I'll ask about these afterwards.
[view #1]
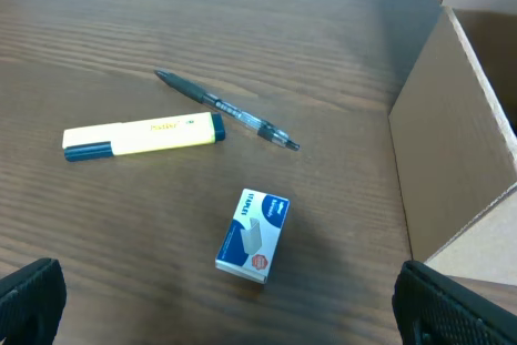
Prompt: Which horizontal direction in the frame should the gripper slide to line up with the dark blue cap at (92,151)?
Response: Left.

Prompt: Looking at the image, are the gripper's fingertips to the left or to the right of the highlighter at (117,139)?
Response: Right.

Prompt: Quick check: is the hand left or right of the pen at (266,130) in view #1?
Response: Left.

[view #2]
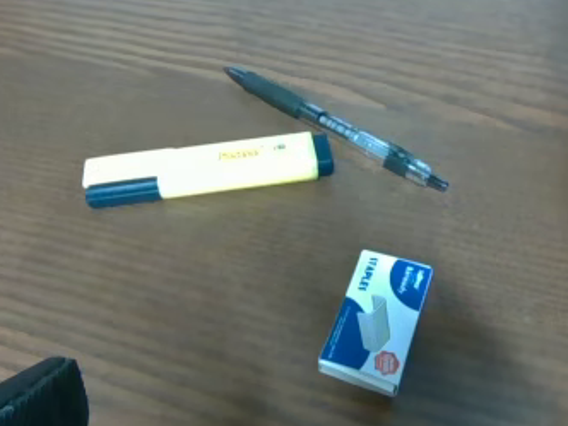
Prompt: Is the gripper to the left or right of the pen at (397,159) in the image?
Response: Left.

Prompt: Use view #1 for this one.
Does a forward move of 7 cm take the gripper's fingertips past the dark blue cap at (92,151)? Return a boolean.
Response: False

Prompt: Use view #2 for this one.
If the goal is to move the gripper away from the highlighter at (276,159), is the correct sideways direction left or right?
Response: Right.

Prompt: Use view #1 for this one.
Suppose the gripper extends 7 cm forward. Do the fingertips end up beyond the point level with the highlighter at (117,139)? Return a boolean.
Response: False

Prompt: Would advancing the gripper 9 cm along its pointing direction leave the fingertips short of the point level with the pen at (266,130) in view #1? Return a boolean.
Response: True

